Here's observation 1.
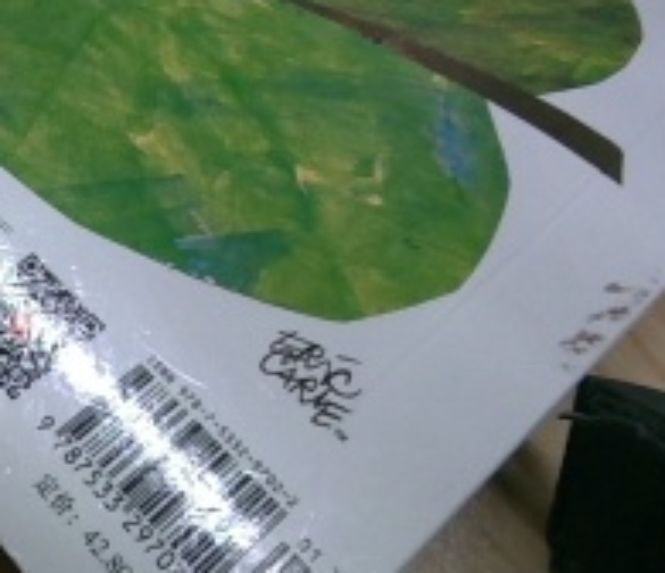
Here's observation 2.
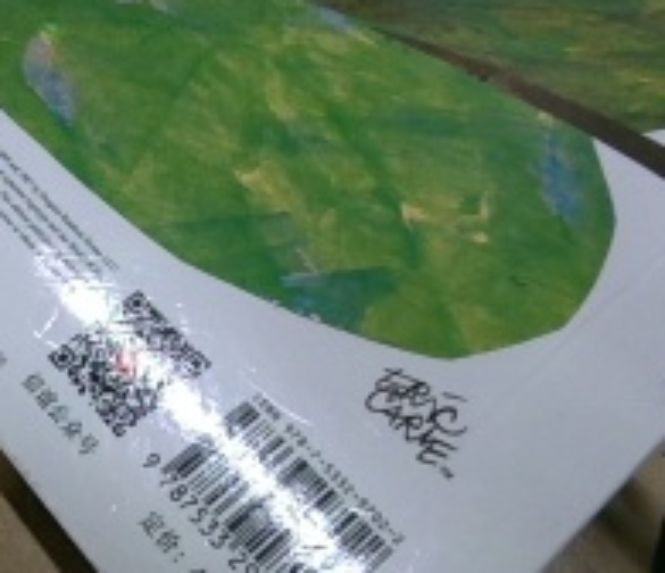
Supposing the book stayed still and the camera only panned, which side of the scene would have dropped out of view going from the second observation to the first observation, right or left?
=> left
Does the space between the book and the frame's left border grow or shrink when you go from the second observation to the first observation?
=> shrink
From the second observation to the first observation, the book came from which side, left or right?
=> right
